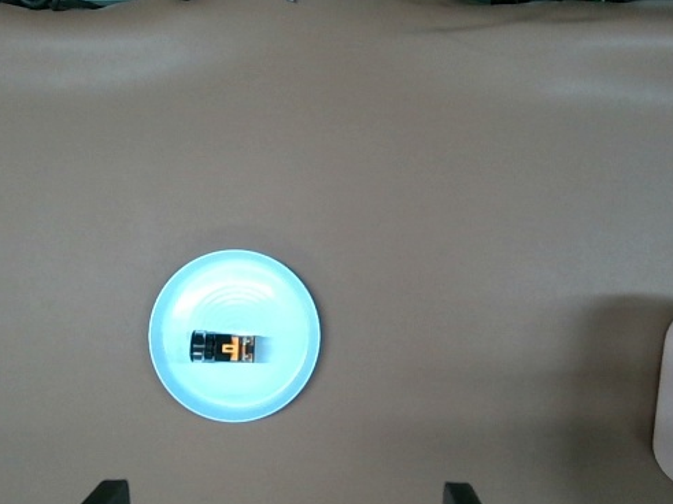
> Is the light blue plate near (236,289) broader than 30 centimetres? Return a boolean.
False
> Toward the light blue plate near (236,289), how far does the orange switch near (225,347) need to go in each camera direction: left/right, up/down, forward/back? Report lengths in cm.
0.6 centimetres right, 6.1 centimetres up and 3.3 centimetres forward.
